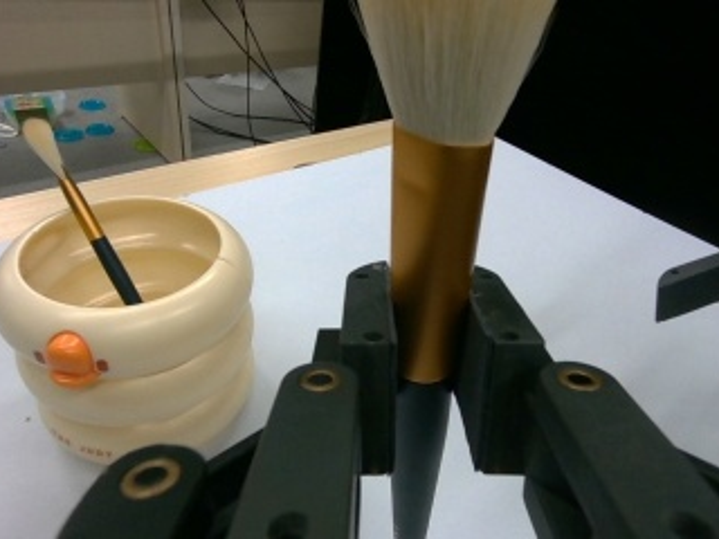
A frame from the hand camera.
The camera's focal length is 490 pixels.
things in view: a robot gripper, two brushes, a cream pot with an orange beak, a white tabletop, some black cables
the big brush at <441, 225> further than 3.3 cm from cam
Answer in JSON.

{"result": true}

Depth of the cream cup at <122, 322> from the viewer in cm? Answer in JSON.

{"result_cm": 23.0}

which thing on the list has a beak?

the cream pot

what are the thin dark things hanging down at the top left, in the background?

black cables

Straight-line distance, the surface at <257, 387> to the surface at <468, 362> in cm? Answer in JSON.

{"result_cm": 26.4}

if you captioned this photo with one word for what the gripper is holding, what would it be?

brush

